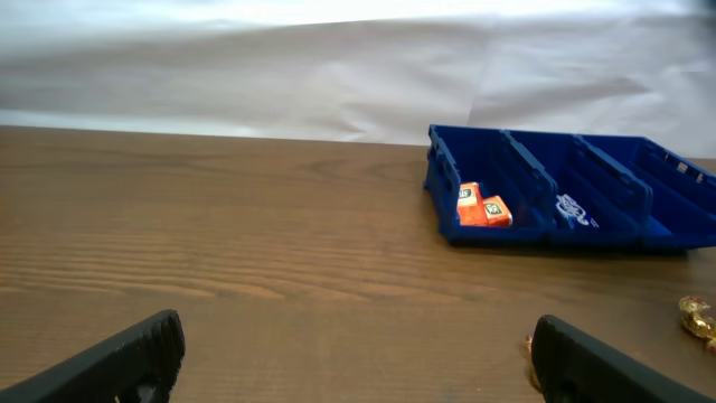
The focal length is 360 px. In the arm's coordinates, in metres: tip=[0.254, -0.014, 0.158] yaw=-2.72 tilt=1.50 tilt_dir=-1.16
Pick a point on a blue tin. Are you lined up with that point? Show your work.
Blue tin: at (571, 207)
Where the gripper would land, going straight down: below the image
Error right in the image ~ 0.255 m
Error up in the image ~ 0.316 m
Image right, in the arm's axes = (cos(yaw), sin(yaw)) = (cos(-2.72), sin(-2.72)) = (-0.912, -0.409)
Image up, in the arm's axes = (-sin(yaw), cos(yaw)) = (0.409, -0.912)
Move = error right * image right + error up * image up = 0.255 * (-0.912, -0.409) + 0.316 * (0.409, -0.912) = (-0.103, -0.392) m
Target = tip + move = (0.254, -0.014) + (-0.103, -0.392) = (0.151, -0.406) m
Distance to move = sqrt((-0.103)**2 + (-0.392)**2) = 0.405 m
Lined up (within 0.02 m)? 0.405 >= 0.02, so no
